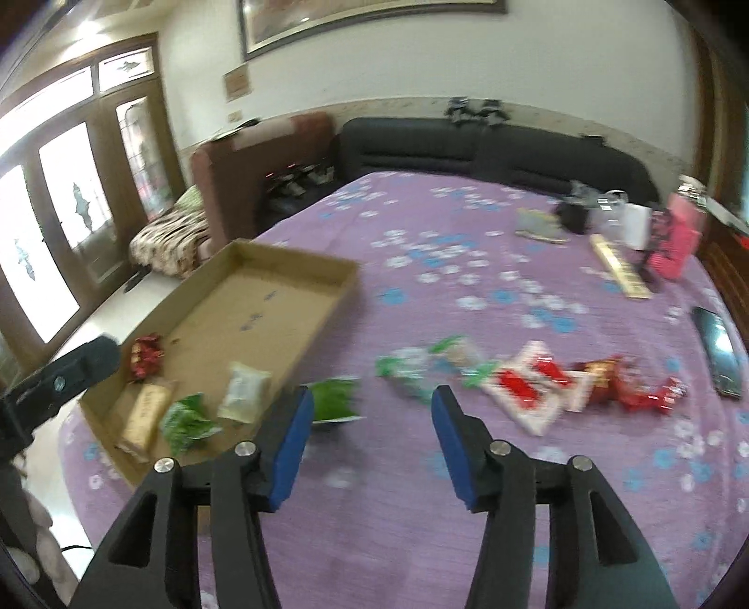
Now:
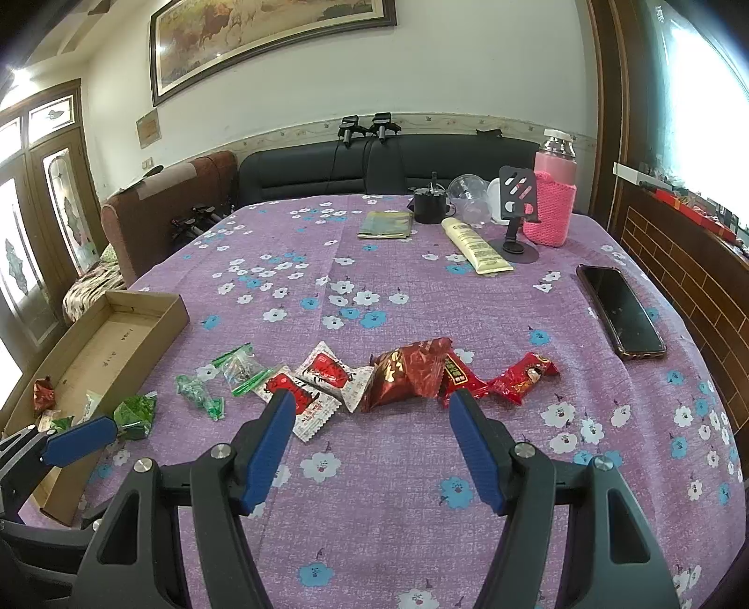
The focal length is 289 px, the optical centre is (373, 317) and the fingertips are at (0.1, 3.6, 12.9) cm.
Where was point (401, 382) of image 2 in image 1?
[606, 389]
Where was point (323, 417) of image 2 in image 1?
[555, 415]
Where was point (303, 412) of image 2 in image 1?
[536, 408]
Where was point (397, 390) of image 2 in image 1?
[602, 395]
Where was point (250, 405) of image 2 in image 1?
[475, 397]
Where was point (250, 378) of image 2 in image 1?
[472, 370]
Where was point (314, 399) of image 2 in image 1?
[544, 397]
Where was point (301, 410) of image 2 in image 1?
[532, 406]
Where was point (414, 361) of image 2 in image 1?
[619, 373]
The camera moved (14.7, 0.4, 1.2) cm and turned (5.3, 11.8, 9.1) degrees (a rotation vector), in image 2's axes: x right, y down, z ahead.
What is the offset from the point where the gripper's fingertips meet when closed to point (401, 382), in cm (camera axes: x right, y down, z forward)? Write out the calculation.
In image 1: (606, 389)
Lens distortion: too large to triangulate
Depth ≈ 19.7 cm
Right of the camera ≈ 2.0 cm
Down from the camera ≈ 4.6 cm
Offset = (right, down, depth) - fingertips = (2.0, 4.6, 19.7) - (0.1, 3.6, 12.9) = (1.9, 1.0, 6.8) cm
Between the fingers? no
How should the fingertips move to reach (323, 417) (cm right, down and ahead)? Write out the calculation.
In image 1: (555, 415)
Lens distortion: too large to triangulate
Depth ≈ 19.2 cm
Right of the camera ≈ -3.5 cm
Down from the camera ≈ 7.0 cm
Offset = (right, down, depth) - fingertips = (-3.5, 7.0, 19.2) - (0.1, 3.6, 12.9) = (-3.6, 3.4, 6.3) cm
Between the fingers? no
